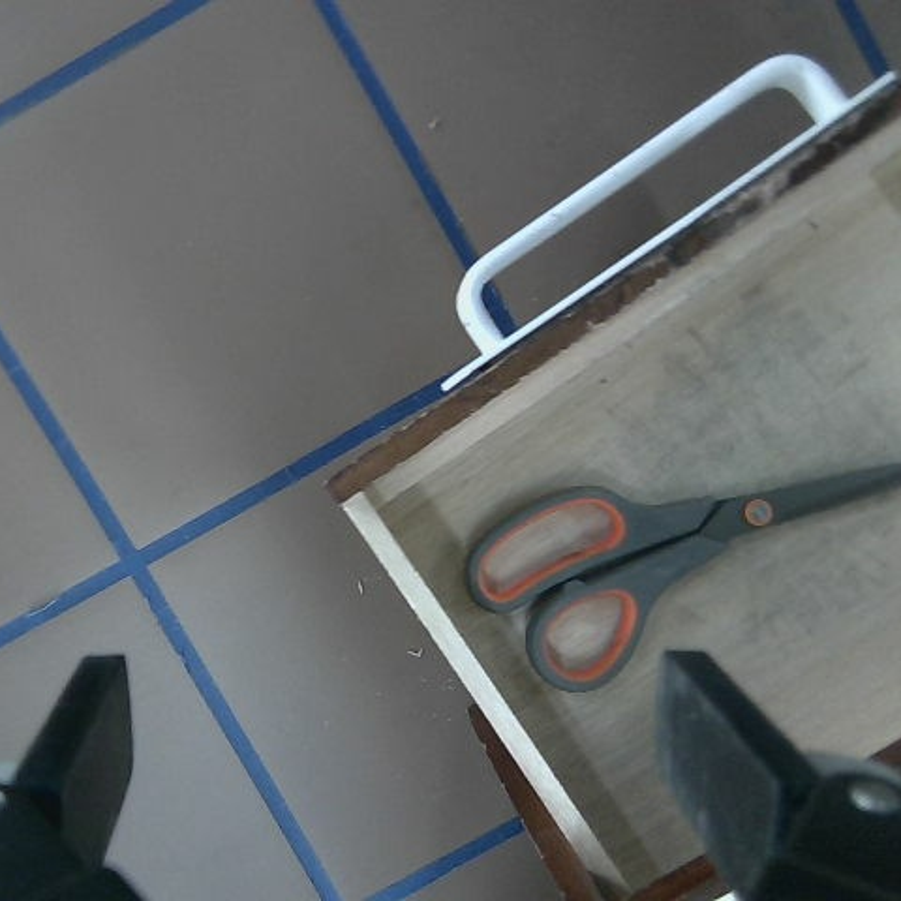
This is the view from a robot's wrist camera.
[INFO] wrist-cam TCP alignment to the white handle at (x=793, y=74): 16cm to the right / 14cm up
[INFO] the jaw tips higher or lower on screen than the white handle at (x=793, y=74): lower
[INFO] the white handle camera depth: 32cm
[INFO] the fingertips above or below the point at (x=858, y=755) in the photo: above
